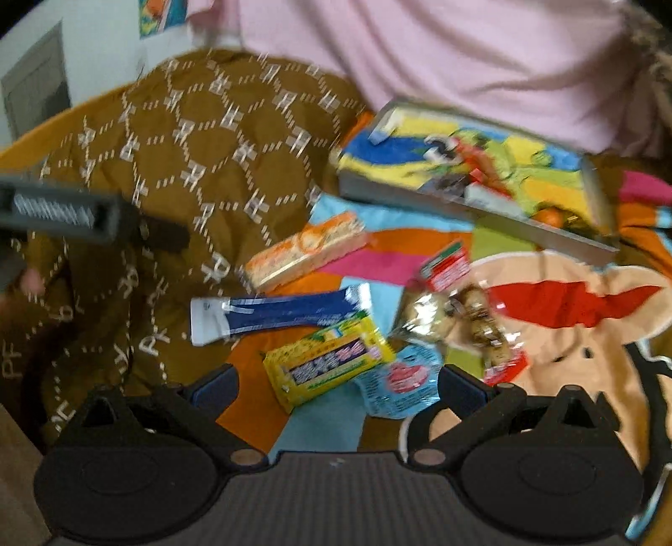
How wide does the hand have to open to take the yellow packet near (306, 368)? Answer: roughly 0.051 m
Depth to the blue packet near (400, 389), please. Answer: roughly 0.252 m
